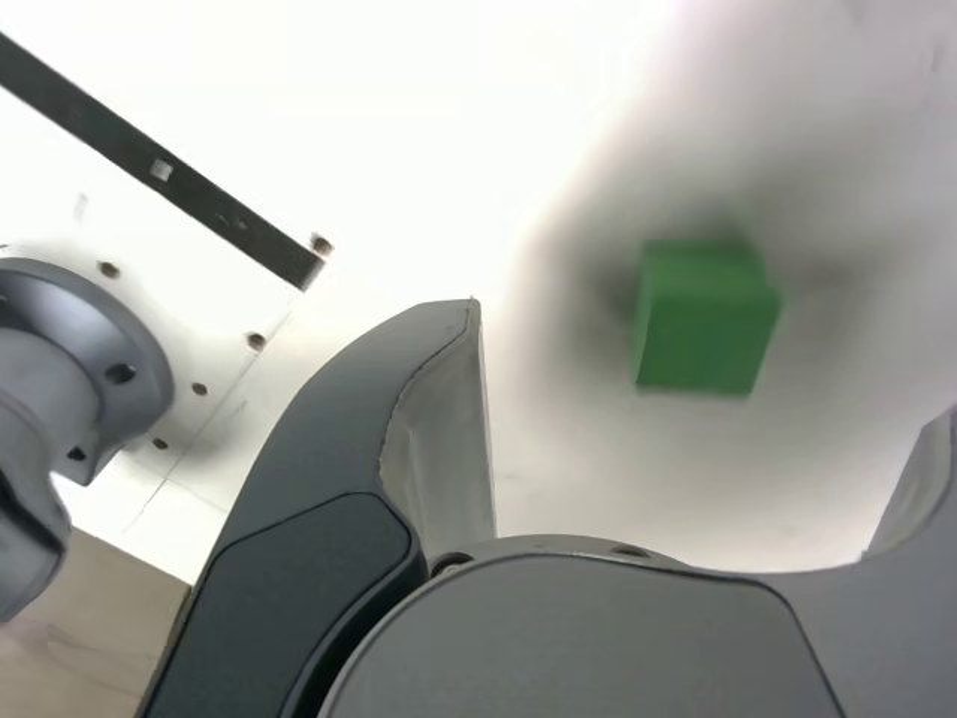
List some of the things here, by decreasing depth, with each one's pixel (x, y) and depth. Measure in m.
- black metal strip: [24, 75]; 0.210 m
- green cube: [705, 320]; 0.189 m

